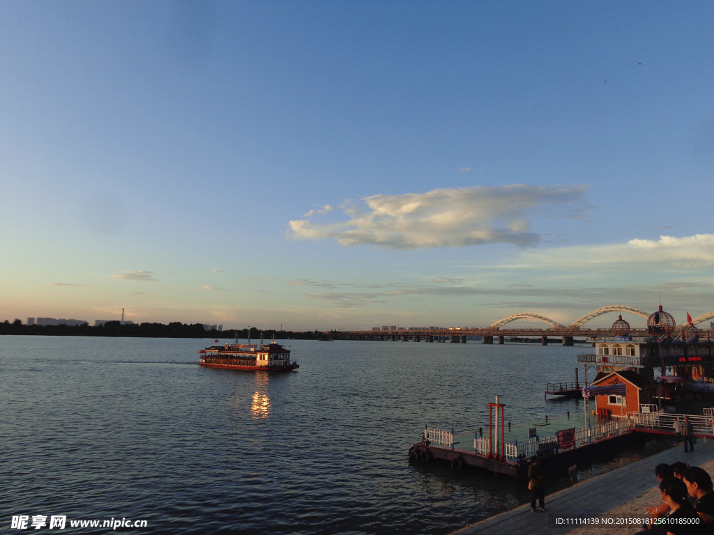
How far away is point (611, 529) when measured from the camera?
1717cm

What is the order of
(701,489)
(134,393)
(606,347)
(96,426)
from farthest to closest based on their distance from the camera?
1. (134,393)
2. (606,347)
3. (96,426)
4. (701,489)

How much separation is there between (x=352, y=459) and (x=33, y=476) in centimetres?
2364

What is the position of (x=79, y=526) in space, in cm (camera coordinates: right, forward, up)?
(-1497, 2284, -1399)

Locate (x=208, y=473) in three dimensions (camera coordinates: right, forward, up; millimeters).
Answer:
(-11150, 31672, -15433)

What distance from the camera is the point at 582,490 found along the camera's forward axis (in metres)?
22.9

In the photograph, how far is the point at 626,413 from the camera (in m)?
45.0

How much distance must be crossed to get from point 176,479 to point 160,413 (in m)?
27.7

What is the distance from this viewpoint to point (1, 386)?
254 feet

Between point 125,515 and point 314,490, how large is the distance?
37.0ft

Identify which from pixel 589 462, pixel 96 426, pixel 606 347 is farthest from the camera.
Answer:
pixel 606 347

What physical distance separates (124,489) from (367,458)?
59.8ft

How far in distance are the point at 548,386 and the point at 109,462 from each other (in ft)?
228

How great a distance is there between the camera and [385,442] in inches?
1610

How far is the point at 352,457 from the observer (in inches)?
1427

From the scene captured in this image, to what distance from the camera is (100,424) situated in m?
47.5

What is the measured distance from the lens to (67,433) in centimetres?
4334

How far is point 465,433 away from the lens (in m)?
42.0

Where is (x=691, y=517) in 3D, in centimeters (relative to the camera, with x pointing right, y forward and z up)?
(672, 850, -502)

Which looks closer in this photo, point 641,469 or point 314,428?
point 641,469

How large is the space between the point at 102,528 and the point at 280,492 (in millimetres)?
10276

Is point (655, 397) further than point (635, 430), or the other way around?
point (655, 397)

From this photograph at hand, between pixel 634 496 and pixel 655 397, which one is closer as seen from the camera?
pixel 634 496
